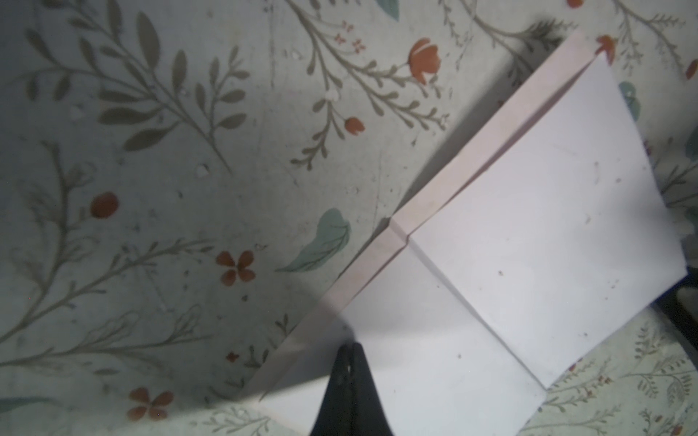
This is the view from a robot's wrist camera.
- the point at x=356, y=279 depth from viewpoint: 3.6 inches
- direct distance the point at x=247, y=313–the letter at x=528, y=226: 4.4 inches
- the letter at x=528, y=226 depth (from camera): 3.9 inches
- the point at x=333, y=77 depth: 3.0 inches
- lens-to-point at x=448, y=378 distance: 4.3 inches
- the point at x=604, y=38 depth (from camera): 3.7 inches
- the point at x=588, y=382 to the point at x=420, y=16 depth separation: 2.4 inches
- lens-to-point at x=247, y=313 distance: 3.3 inches
